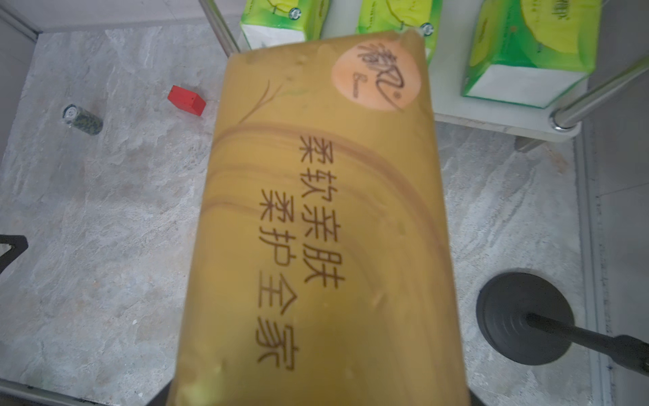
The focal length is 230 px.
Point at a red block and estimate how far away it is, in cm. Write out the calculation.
Position in the image: (186, 99)
Opposite edges: (169, 93), (204, 107)
Size in pixels = sqrt((204 - 169)^2 + (107 - 93)^2) = 38 px
Real size ≈ 7.0 cm
Distance from the camera = focal length * real size / size in pixels = 230 * 7.0 / 38 = 42.4 cm
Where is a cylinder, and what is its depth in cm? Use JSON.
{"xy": [82, 119], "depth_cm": 45.9}
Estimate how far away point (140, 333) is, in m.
0.40
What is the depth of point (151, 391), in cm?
37.8
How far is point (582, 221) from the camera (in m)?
0.33
